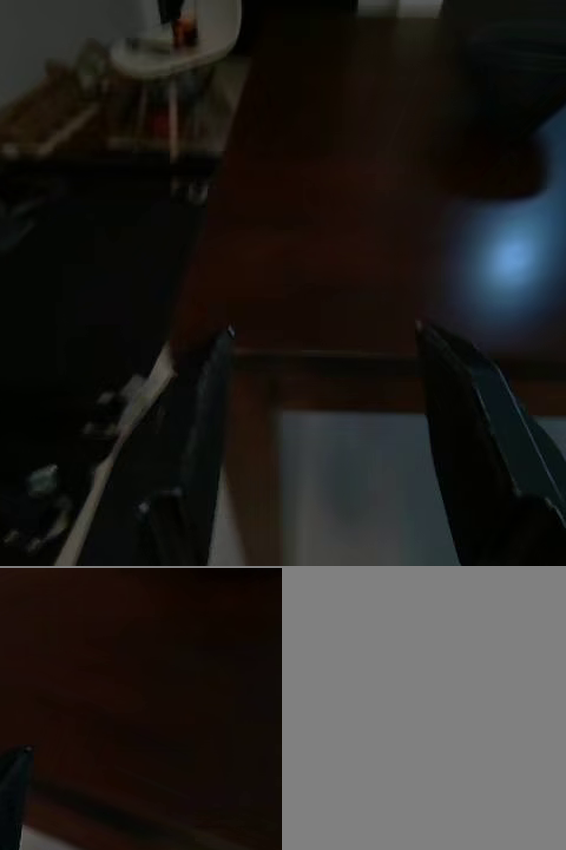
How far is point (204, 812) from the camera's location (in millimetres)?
198

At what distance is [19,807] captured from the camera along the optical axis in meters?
0.097

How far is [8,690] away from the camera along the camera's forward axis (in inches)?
9.96

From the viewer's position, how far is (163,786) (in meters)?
0.209

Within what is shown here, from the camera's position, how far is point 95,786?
0.684 ft

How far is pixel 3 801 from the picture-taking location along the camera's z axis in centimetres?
8.6
